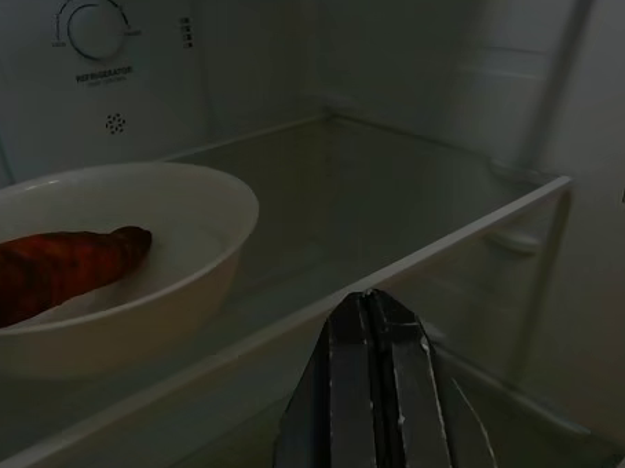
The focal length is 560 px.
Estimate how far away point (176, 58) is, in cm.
47.8
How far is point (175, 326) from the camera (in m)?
0.223
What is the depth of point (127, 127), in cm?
46.9
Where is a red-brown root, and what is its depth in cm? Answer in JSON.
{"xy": [29, 275], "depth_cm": 20.2}
